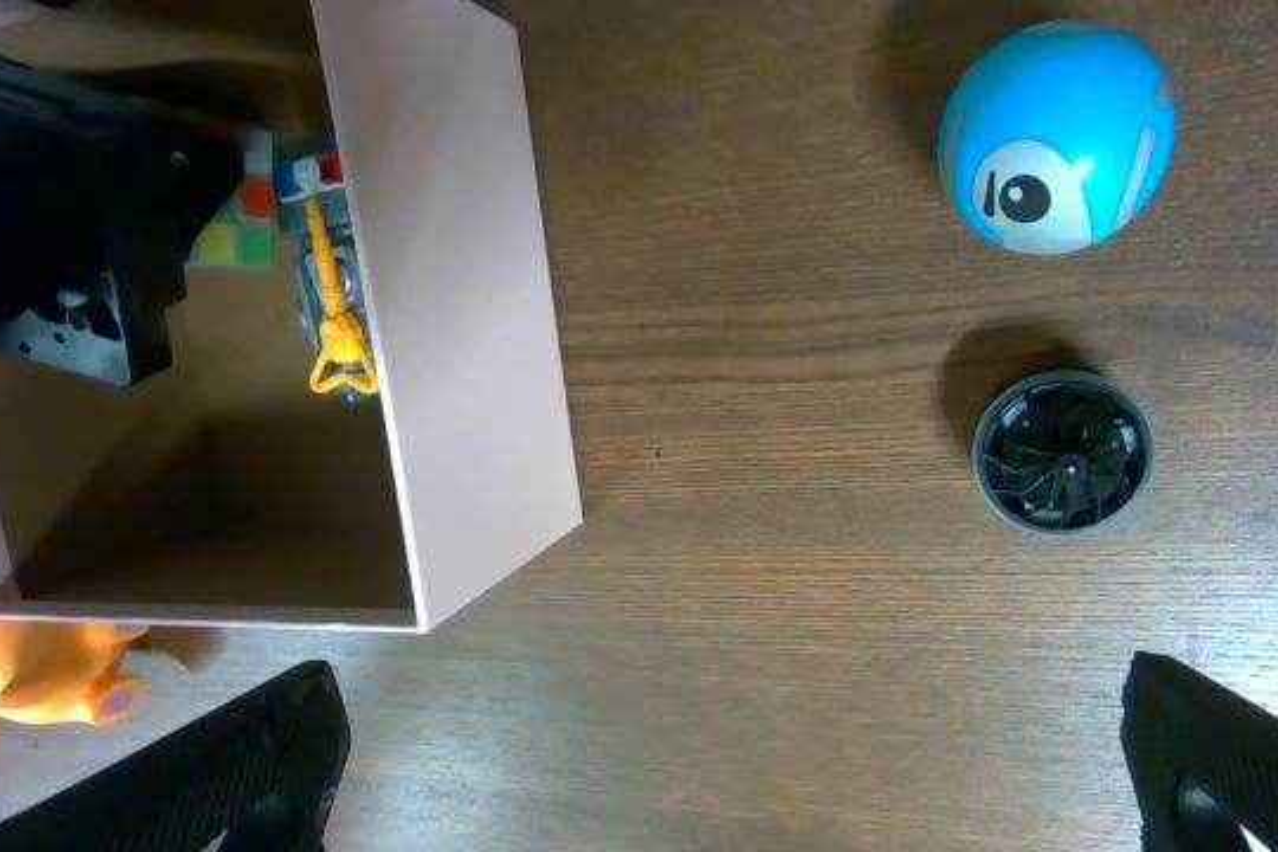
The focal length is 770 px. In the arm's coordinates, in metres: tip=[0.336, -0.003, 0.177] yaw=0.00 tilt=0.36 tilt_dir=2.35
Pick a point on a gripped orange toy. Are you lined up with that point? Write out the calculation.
Gripped orange toy: at (43, 678)
Going straight down, the gripper lands at: (849, 431)
Gap right in the picture ≈ -0.347 m
Gap up in the picture ≈ -0.121 m
Picture right, in the arm's axes = (cos(yaw), sin(yaw)) = (cos(0.00), sin(0.00)) = (1.000, 0.000)
Picture up, in the arm's axes = (-sin(yaw), cos(yaw)) = (0.000, 1.000)
Move = gap right · picture right + gap up · picture up = -0.347 · (1.000, 0.000) + (-0.121) · (0.000, 1.000) = (-0.347, -0.121) m
Target = tip + move = (0.336, -0.003) + (-0.347, -0.121) = (-0.011, -0.124) m
Distance to move = √((-0.347)² + (-0.121)²) = 0.367 m
Lined up (within 0.02 m)? 0.367 ≥ 0.02, so no
